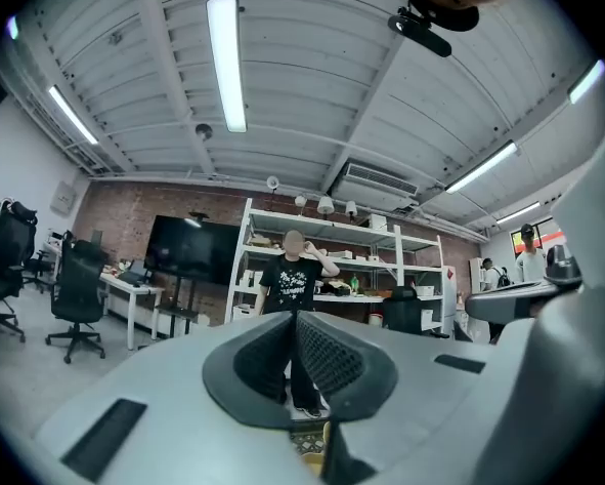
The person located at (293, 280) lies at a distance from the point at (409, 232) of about 2.75 m.
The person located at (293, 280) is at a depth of 1.20 m.
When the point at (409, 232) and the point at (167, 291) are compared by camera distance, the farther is the point at (409, 232).
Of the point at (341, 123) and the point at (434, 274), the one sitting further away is the point at (434, 274).
